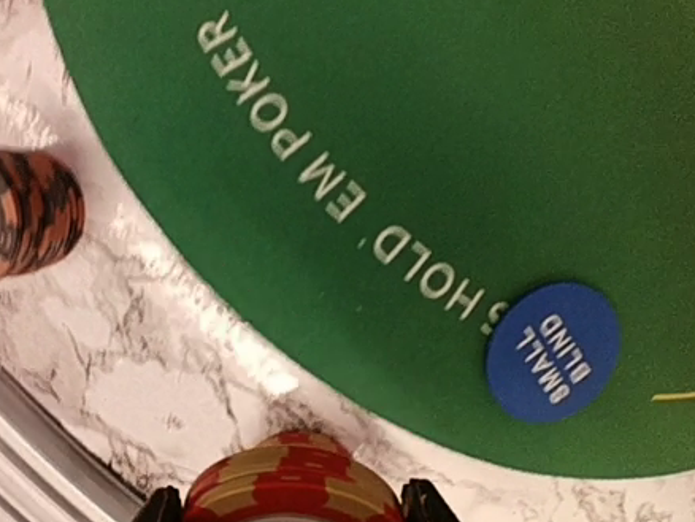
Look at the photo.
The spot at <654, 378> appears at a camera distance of 17.8 cm.
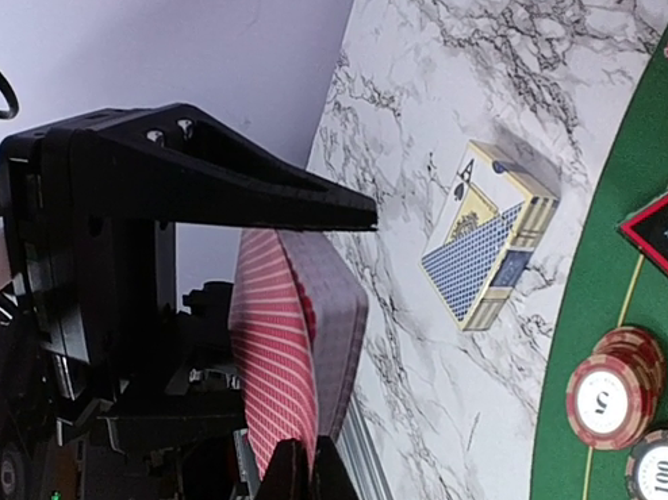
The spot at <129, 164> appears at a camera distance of 10.1 cm.
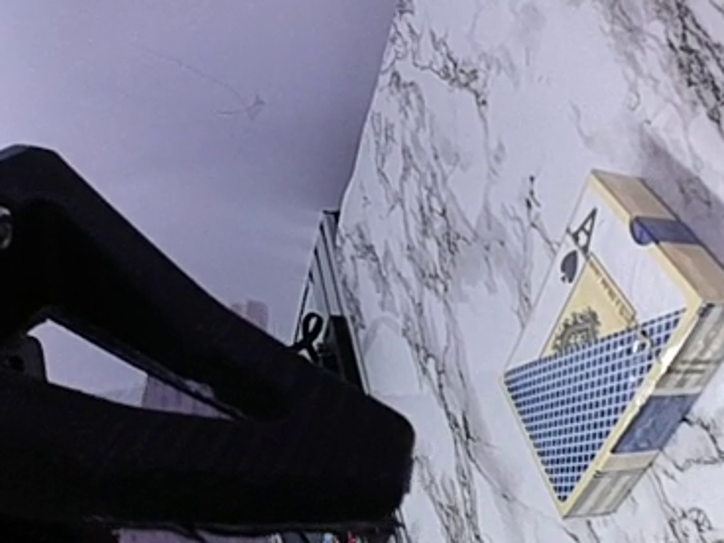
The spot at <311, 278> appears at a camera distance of 66.5 cm.
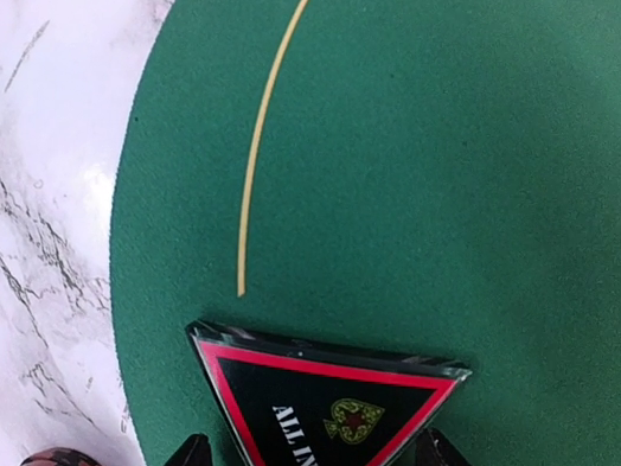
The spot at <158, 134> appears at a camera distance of 10.3 cm.
